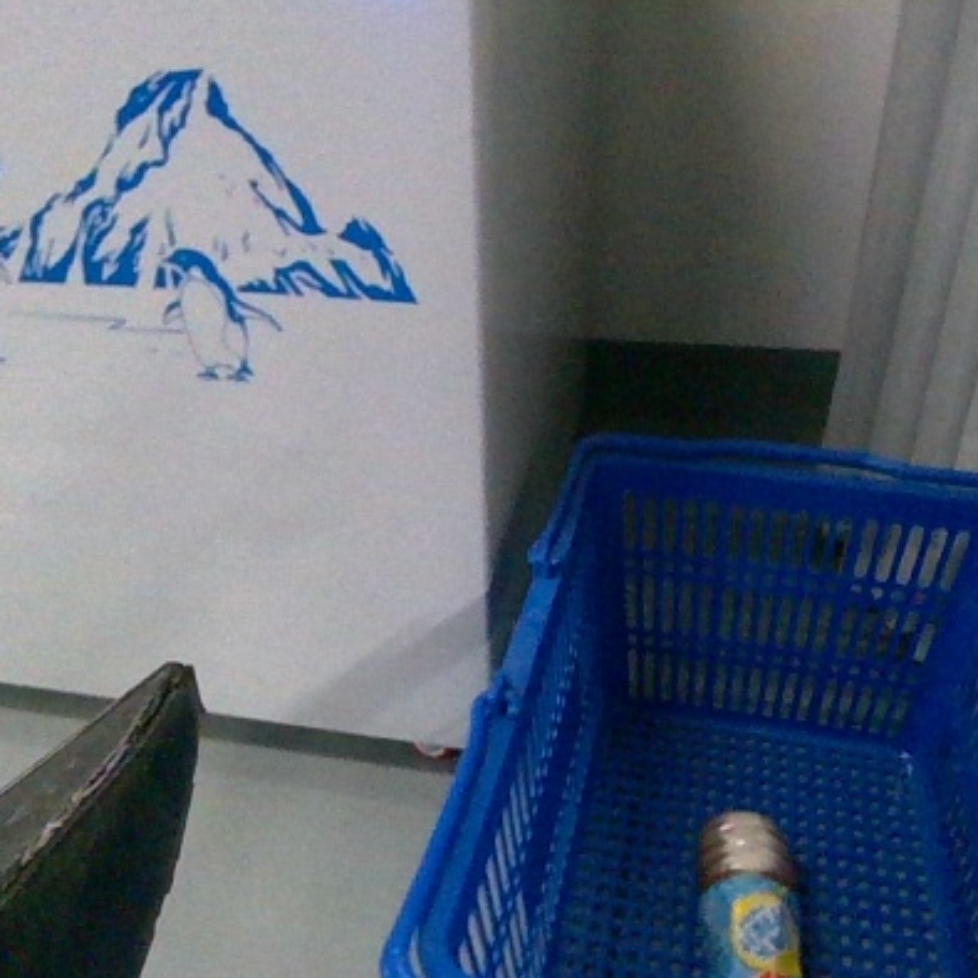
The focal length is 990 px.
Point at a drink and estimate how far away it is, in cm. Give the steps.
Location: (758, 956)
Opposite edges: (704, 945), (797, 930)
Apparent size = sqrt((797 - 704)^2 + (945 - 930)^2) = 94 px
Real size ≈ 5.6 cm
Depth = focal length * real size / apparent size = 990 * 5.6 / 94 = 59.0 cm
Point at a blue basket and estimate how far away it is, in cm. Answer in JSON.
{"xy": [464, 914], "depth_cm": 41.7}
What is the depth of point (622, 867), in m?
0.67
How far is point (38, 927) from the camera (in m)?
0.07
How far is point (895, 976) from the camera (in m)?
0.60
